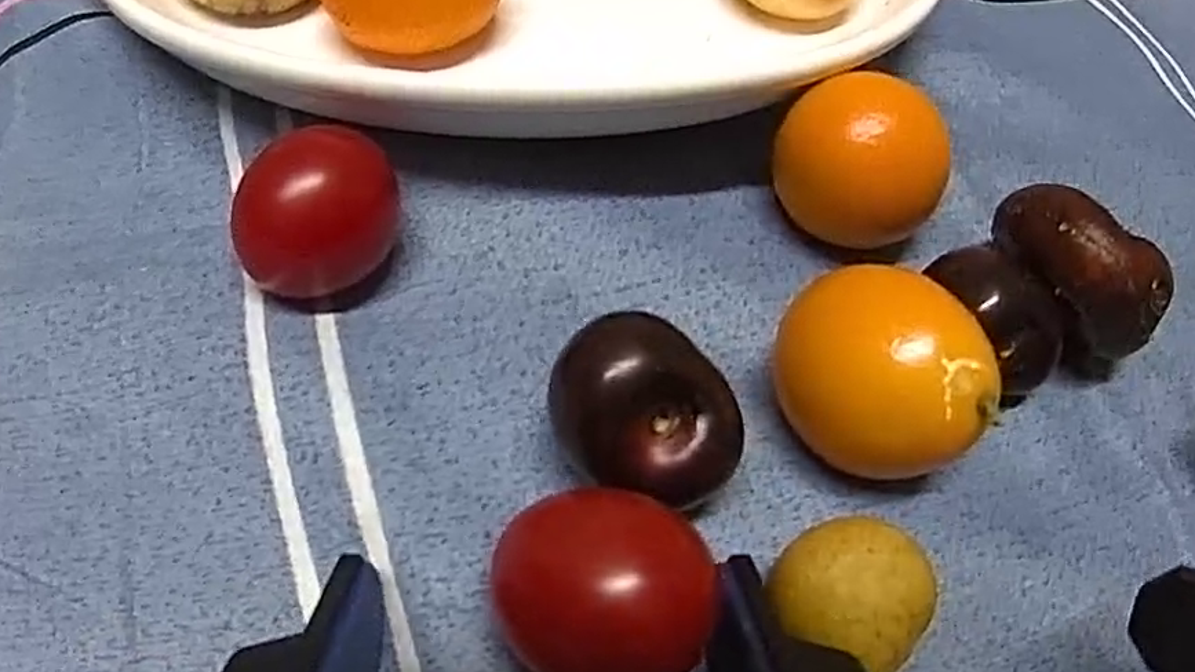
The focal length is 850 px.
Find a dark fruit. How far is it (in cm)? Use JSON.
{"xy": [645, 412], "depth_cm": 12.1}
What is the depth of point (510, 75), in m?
0.193
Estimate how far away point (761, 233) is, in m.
0.173
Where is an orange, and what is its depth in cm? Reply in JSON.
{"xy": [882, 369], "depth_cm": 12.0}
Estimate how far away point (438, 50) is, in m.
0.194
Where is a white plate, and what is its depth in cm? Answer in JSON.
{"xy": [583, 53], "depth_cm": 20.0}
